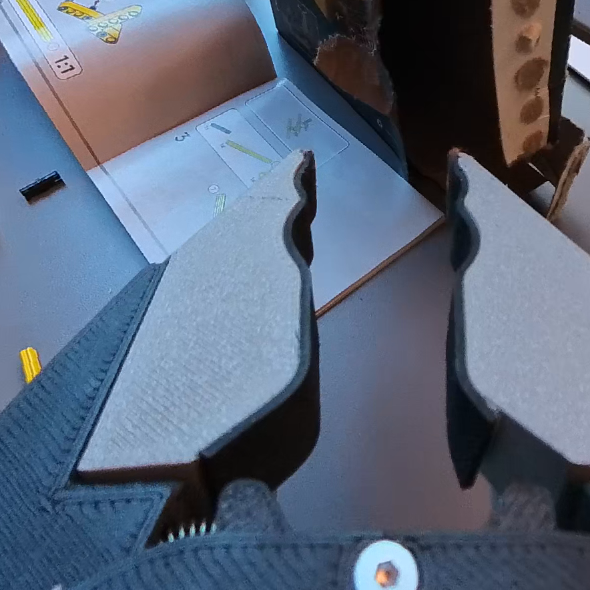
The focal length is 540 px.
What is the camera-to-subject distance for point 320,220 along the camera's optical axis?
0.217 metres

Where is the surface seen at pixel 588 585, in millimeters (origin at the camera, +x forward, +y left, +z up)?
(50, -28, -26)

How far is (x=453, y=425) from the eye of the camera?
0.079m

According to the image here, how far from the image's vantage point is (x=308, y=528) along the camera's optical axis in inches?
6.58

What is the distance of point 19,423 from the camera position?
3.05 inches

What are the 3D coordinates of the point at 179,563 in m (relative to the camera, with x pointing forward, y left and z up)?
(0.058, 0.010, -0.024)

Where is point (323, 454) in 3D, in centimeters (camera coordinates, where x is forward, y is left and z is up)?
(17.6, -1.2, -4.7)

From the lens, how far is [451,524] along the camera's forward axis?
0.160 metres

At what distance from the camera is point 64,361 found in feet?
0.277

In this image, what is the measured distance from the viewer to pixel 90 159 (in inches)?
9.65

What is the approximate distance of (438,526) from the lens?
0.161 m

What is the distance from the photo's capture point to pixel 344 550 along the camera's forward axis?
0.184 feet
